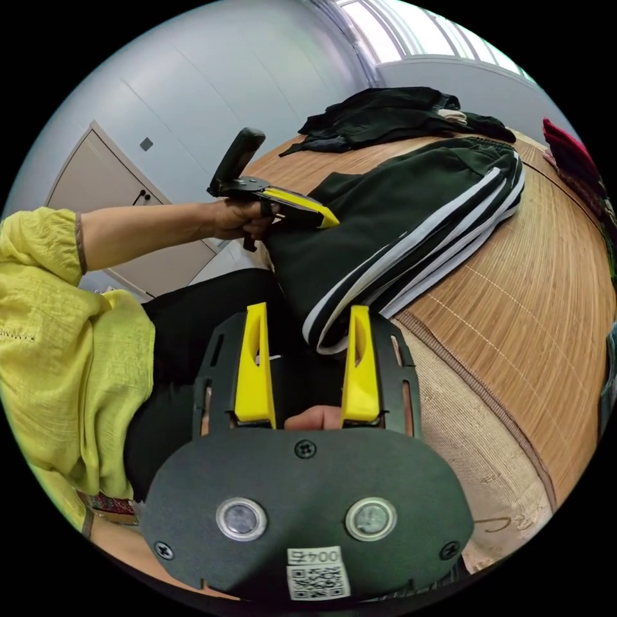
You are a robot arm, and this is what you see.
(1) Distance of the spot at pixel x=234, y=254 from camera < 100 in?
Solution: yes
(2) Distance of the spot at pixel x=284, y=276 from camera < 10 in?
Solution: yes
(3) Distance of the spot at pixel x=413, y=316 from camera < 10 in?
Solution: yes
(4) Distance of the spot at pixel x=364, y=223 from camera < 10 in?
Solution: yes
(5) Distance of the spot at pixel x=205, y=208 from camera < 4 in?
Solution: no
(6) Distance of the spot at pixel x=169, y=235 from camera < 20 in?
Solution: yes
